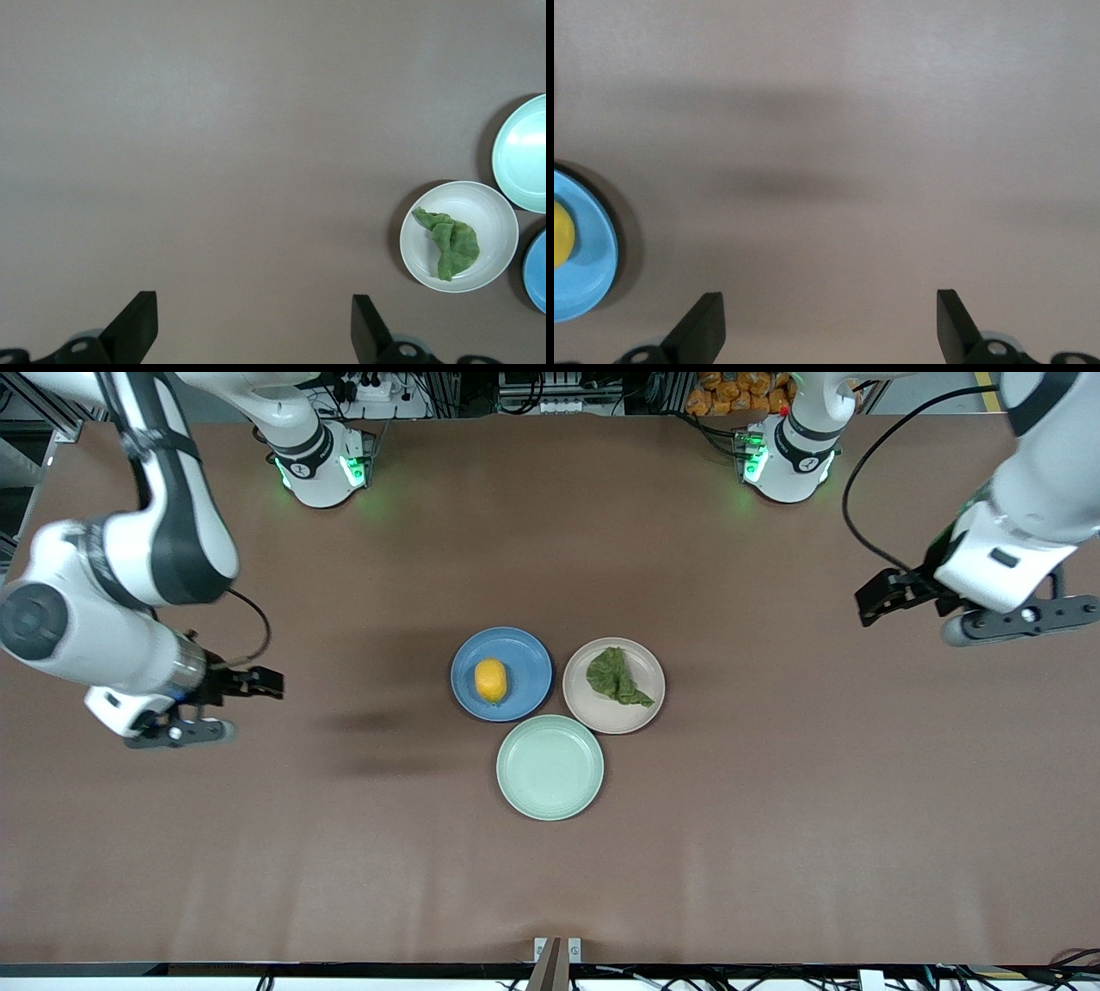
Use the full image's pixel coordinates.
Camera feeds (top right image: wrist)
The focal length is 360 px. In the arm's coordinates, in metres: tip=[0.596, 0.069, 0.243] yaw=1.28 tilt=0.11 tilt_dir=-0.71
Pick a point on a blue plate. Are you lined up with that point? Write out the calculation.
Blue plate: at (591, 256)
Going straight down, the gripper lands at: (853, 169)
Gap right in the image ~ -0.311 m
Gap up in the image ~ -0.102 m
Image right, in the arm's axes = (cos(yaw), sin(yaw)) = (cos(1.28), sin(1.28)) = (0.287, 0.958)
Image up, in the arm's axes = (-sin(yaw), cos(yaw)) = (-0.958, 0.287)
Move = gap right * image right + gap up * image up = -0.311 * (0.287, 0.958) + (-0.102) * (-0.958, 0.287) = (0.008, -0.327) m
Target = tip + move = (0.596, 0.069) + (0.008, -0.327) = (0.604, -0.258) m
Distance to move = sqrt(0.008**2 + (-0.327)**2) = 0.327 m
Lined up (within 0.02 m)? 0.327 >= 0.02, so no
